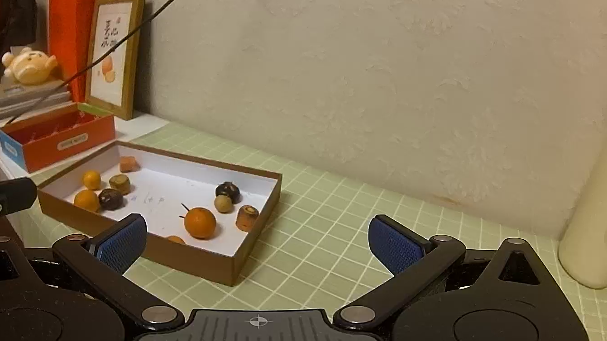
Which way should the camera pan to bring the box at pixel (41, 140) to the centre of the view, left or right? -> Left.
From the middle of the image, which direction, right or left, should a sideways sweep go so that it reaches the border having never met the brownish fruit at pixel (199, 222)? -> Right.
